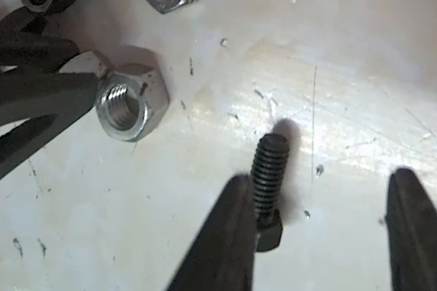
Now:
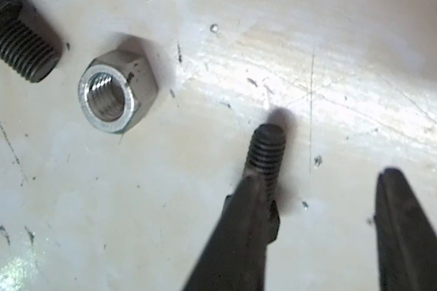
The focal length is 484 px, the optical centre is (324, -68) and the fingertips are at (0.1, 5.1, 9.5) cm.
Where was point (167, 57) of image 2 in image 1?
[179, 70]
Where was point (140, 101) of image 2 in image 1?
[152, 111]
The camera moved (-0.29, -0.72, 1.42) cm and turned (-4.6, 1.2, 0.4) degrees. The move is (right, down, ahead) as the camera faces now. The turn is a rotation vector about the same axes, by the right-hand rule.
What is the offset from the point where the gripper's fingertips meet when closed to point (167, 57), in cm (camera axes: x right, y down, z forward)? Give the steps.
In image 1: (179, 70)
Lens distortion: small
Without the rotation = (179, 70) rotated by (4.6, -1.2, -0.4) degrees = (172, 31)
Disparity in y = 31 - 57 = -26 px
Pixels from centre = 31 - (-68) = 99 px
Depth = (focal length · move down - pixels from centre · move ahead) / disparity = (484 · (-0.72) - 99 · 1.42) / (-26) = (-348.48 - 140.58) / (-26) = -489.06 / (-26) = 18.8 cm
Right of the camera ≈ -6.1 cm
Down from the camera ≈ 4.5 cm
Offset = (right, down, depth) - fingertips = (-6.1, 4.5, 18.8) - (0.1, 5.1, 9.5) = (-6.2, -0.6, 9.3) cm
Between the fingers? no
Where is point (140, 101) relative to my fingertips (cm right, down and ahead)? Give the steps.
In image 1: (152, 111)
Lens distortion: small
Without the rotation = (152, 111) rotated by (4.6, -1.2, -0.4) degrees = (146, 70)
Disparity in y = 70 - 101 = -31 px
Pixels from centre = 70 - (-68) = 138 px
Depth = (focal length · move down - pixels from centre · move ahead) / disparity = (484 · (-0.72) - 138 · 1.42) / (-31) = (-348.48 - 195.96) / (-31) = -544.44 / (-31) = 17.6 cm
Right of the camera ≈ -6.7 cm
Down from the camera ≈ 5.7 cm
Offset = (right, down, depth) - fingertips = (-6.7, 5.7, 17.6) - (0.1, 5.1, 9.5) = (-6.8, 0.6, 8.1) cm
Between the fingers? no
